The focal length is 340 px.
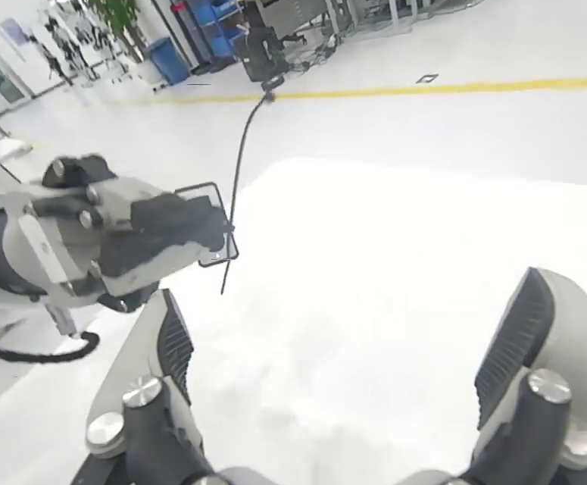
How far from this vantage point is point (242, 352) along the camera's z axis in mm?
352

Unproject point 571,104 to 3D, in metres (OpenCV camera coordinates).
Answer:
(1.361, -0.669, 1.531)

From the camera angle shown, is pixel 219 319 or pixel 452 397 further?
pixel 219 319

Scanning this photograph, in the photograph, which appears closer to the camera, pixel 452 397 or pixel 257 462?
pixel 452 397

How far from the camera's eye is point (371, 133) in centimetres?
212.1

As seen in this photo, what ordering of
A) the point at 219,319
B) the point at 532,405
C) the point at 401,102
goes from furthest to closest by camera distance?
the point at 401,102
the point at 219,319
the point at 532,405

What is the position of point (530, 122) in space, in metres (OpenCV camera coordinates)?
(1.179, -0.591, 1.570)

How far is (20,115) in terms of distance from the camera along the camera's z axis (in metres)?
5.143

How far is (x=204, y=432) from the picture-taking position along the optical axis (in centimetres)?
29.8

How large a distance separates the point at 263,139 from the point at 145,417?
2.756 metres

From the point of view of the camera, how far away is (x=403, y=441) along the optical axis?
22.6cm

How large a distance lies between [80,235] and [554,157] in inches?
68.00

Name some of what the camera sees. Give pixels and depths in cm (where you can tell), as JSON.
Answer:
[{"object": "table", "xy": [430, 235], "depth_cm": 36.6}, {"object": "zip tie", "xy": [238, 175]}]

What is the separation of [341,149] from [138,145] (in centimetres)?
247.1

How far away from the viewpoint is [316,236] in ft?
1.469

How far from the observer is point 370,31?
3674mm

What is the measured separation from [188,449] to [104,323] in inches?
18.86

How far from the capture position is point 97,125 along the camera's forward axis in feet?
15.350
